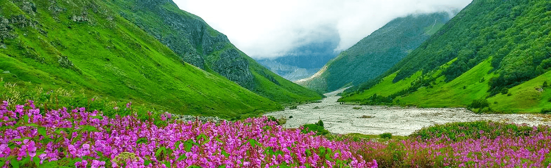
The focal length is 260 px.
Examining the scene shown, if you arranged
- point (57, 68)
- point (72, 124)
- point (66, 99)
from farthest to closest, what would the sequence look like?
point (57, 68), point (66, 99), point (72, 124)

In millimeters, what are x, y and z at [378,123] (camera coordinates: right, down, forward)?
(28856, 11044, 72000)

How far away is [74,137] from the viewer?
4457 millimetres

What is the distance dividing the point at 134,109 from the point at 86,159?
1012 centimetres

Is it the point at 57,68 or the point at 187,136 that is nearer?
the point at 187,136

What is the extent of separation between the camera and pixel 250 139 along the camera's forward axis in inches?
227

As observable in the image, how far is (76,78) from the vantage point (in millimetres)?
75500

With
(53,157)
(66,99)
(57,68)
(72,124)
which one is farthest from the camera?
(57,68)

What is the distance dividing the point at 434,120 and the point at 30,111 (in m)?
85.0

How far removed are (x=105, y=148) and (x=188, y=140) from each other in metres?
1.51

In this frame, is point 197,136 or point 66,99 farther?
point 66,99

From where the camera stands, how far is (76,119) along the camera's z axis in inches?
262

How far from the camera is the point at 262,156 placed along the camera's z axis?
17.2ft

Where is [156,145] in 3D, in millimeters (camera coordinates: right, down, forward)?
(-2567, 1336, 5551)

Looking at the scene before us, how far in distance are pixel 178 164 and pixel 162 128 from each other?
16.3 ft

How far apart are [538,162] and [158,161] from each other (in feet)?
40.9

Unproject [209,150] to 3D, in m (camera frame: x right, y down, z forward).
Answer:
(-1.27, 1.28, 4.93)

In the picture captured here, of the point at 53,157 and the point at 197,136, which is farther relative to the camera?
the point at 197,136

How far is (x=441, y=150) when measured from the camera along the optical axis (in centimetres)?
1201

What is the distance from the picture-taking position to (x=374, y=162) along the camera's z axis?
7.35 m

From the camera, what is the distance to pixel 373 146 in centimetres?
1458

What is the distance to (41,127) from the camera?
3.65 metres

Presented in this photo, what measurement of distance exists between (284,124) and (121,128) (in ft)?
223
